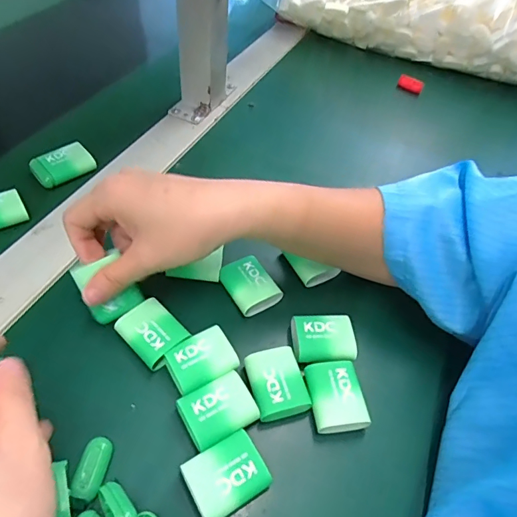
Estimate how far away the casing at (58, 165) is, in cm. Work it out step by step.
Opposite edges: (34, 177), (90, 153)
Actual span ~ 5.7 cm
Span in pixels = sqrt((90 - 34)**2 + (177 - 153)**2) = 61 px
Focal length ~ 420 px
Depth = focal length * actual span / span in pixels = 420 * 5.7 / 61 = 39.2 cm
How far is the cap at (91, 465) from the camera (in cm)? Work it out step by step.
Opposite edges: (104, 437), (80, 499)
Actual span ~ 3.7 cm
Span in pixels = sqrt((104 - 80)**2 + (499 - 437)**2) = 66 px
Depth = focal length * actual span / span in pixels = 420 * 3.7 / 66 = 23.5 cm
